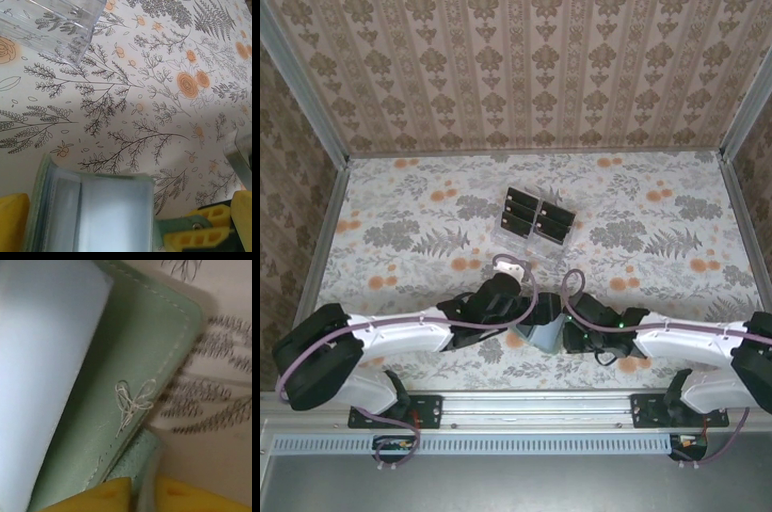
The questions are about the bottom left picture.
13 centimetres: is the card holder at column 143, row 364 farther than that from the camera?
no
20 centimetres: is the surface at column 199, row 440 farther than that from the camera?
no
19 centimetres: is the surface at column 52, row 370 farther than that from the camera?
no
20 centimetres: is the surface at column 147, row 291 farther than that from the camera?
no
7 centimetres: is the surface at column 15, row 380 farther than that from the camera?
yes
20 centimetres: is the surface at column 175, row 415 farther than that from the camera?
no
